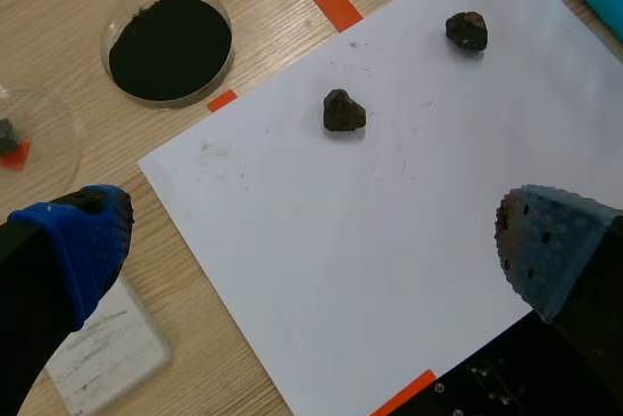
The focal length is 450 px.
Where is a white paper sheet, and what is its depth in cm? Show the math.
Location: (345, 247)
Endpoints: (228, 307), (618, 61)
Apparent span = √((618 - 228)² + (307 - 61)²) = 461 px
Actual span ≈ 29.8 cm
Depth = focal length × actual span / apparent span = 450 × 29.8 / 461 = 29.1 cm
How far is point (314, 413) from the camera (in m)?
0.252
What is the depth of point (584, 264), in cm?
8.2
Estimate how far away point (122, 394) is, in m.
0.251
